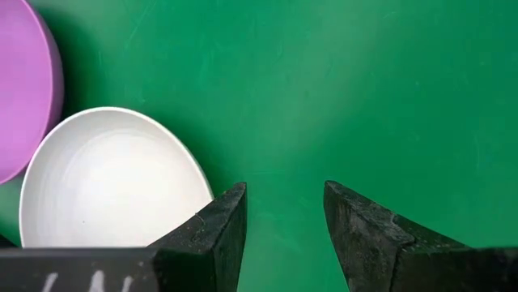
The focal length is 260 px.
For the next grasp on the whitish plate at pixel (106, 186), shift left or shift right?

Looks like left.

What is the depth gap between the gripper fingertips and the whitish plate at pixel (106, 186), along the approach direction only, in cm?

Around 11.0 cm to go.

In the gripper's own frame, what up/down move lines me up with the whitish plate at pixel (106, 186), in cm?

It's 5.6 cm down.

